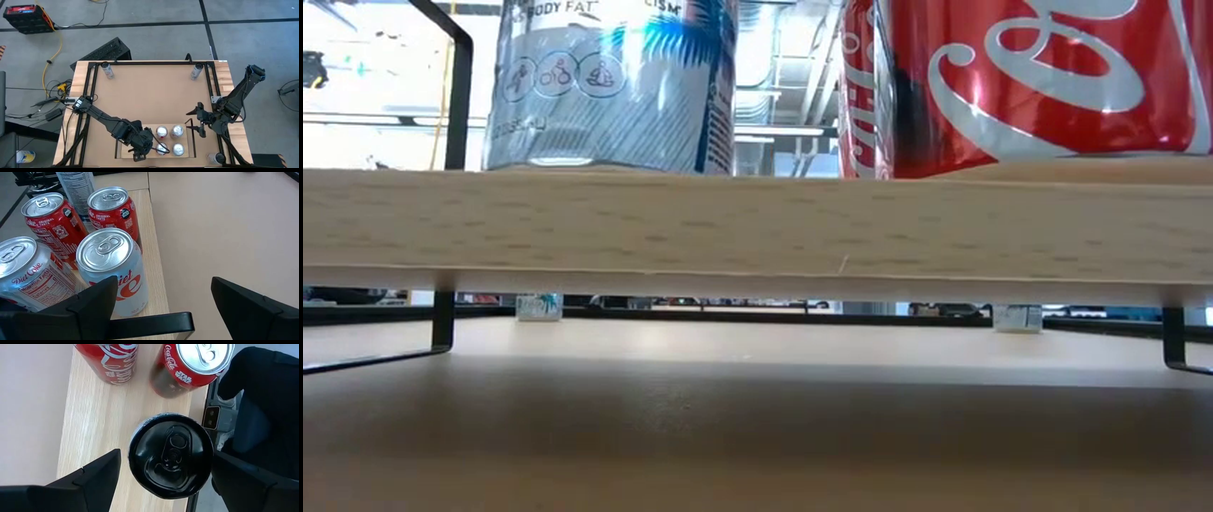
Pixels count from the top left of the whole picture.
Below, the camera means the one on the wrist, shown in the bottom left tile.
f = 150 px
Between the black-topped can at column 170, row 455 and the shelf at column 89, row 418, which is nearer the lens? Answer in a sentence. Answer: The black-topped can is closer to the camera.
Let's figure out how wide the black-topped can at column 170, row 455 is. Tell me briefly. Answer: 5.3 centimetres or so.
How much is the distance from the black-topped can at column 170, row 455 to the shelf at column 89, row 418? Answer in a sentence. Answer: That's roughly 18.5 centimetres.
